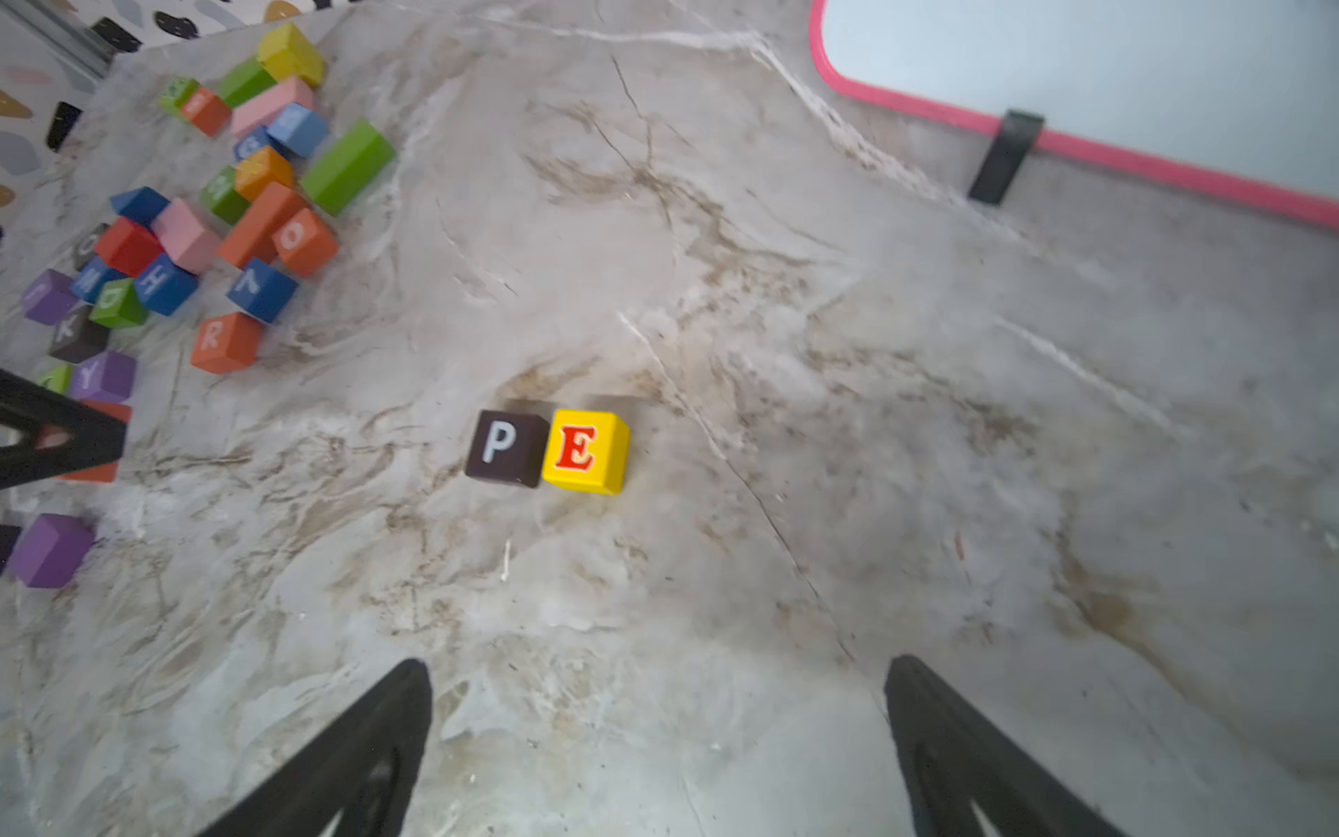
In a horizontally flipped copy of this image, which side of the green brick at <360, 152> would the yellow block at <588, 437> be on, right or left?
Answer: Left
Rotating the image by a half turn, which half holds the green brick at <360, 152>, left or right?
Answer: Right
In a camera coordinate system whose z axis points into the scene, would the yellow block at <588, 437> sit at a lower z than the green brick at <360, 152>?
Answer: Yes
